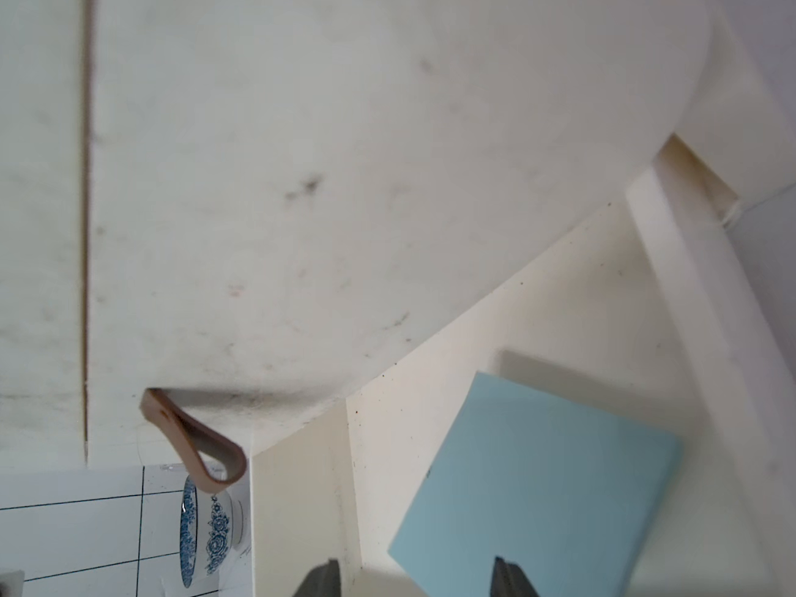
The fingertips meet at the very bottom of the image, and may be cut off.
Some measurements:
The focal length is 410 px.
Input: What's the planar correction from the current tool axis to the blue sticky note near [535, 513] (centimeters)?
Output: right by 4.2 cm; down by 2.3 cm
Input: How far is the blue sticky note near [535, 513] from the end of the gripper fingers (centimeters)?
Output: 6.4 cm
